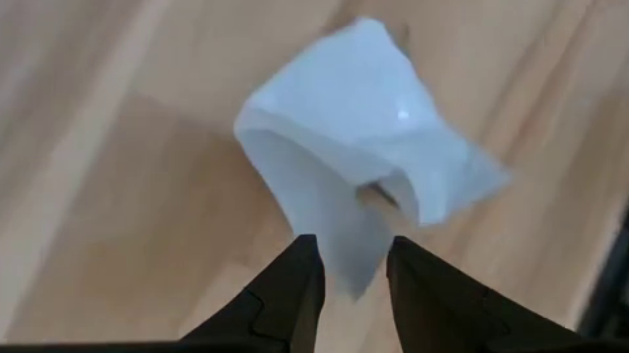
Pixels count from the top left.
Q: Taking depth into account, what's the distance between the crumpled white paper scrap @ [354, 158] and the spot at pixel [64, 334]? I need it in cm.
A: Around 10.1 centimeters.
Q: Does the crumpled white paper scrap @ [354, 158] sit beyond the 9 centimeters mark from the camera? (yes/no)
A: Yes.
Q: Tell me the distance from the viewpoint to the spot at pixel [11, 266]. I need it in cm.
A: Around 11.8 centimeters.
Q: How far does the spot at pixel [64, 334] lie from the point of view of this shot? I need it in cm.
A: Around 12.2 centimeters.
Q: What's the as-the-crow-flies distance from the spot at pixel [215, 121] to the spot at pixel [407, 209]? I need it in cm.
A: Around 6.8 centimeters.
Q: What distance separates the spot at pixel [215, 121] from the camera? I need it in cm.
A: Around 12.9 centimeters.
